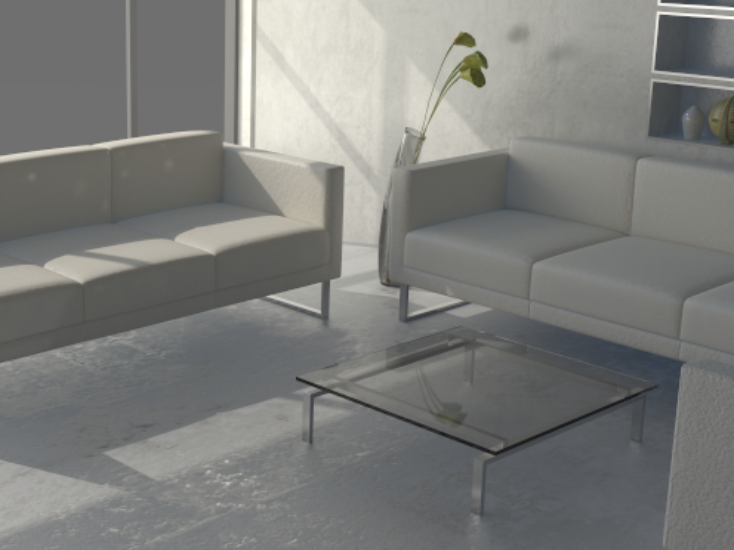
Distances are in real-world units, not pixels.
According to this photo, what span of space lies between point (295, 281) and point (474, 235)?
678mm

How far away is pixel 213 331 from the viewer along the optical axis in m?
4.88

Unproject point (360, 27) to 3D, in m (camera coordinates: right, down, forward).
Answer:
(-0.03, -1.14, 6.07)

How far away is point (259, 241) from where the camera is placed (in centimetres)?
473

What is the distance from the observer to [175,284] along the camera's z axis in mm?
4444

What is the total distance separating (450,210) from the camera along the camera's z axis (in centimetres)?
514

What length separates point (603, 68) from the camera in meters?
5.26

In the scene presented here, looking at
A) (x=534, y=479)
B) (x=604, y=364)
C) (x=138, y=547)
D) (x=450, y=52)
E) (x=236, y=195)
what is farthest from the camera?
(x=450, y=52)

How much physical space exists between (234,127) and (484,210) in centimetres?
293

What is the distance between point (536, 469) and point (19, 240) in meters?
2.01

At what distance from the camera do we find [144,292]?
171 inches

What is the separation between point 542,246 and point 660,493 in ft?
4.22

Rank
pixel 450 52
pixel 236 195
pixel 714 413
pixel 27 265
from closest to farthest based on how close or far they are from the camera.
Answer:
pixel 714 413, pixel 27 265, pixel 236 195, pixel 450 52

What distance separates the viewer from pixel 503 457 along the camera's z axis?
352 cm

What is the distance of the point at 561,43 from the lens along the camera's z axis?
536 centimetres

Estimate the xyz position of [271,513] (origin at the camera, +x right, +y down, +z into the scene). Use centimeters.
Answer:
(-25, 63, 344)

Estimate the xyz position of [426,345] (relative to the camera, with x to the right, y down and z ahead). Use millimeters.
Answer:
(187, 223, 4232)

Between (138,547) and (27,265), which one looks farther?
(27,265)

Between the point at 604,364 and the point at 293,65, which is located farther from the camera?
the point at 293,65

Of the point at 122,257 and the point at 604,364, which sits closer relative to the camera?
the point at 122,257

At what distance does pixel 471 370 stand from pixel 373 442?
0.37m

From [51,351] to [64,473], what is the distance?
3.48 ft

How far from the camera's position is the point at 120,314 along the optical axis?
4.32 m
